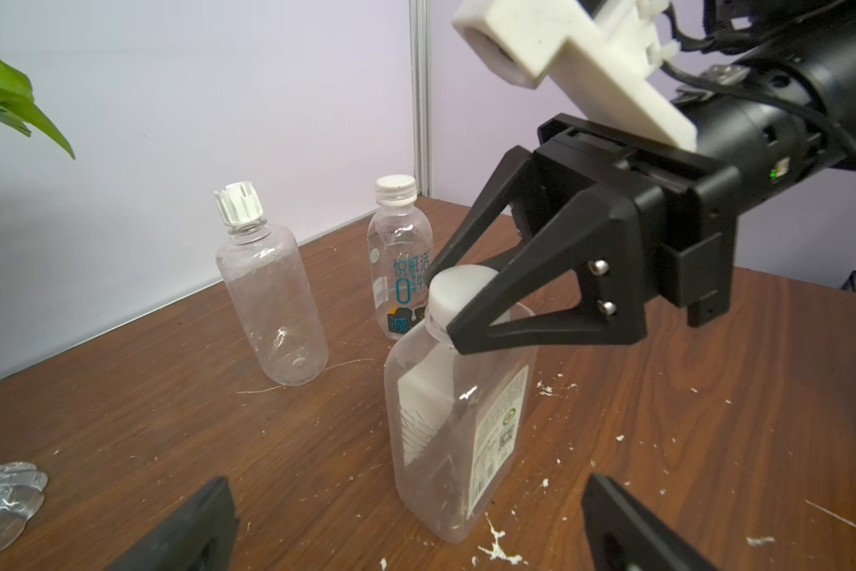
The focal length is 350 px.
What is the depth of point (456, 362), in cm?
17.0
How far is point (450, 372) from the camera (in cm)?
17.0
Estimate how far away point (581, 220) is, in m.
0.122
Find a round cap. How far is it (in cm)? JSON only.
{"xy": [457, 282], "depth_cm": 16.9}
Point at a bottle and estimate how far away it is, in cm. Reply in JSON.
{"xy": [260, 263], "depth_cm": 29.8}
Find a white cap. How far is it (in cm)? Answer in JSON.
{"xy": [240, 207], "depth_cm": 28.6}
